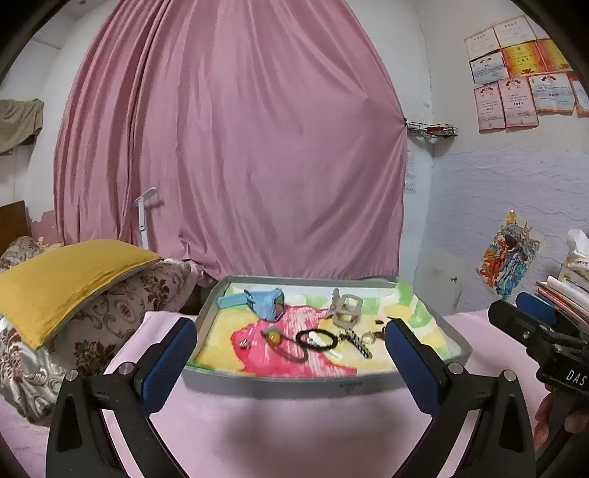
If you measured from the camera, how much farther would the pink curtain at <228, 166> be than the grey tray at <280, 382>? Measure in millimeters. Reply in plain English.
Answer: It's 942 millimetres farther away.
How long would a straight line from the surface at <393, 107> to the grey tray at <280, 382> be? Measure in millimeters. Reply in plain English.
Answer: The distance is about 1432 millimetres.
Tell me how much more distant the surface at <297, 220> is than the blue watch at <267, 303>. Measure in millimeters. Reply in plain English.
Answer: It's 917 millimetres farther away.
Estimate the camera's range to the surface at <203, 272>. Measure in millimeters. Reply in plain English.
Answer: Looks like 1175 millimetres.
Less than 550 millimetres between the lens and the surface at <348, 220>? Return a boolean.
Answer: False
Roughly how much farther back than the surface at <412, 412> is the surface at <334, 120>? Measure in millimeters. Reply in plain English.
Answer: 870 millimetres.
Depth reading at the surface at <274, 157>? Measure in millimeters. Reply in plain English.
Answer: It's 1123 millimetres away.
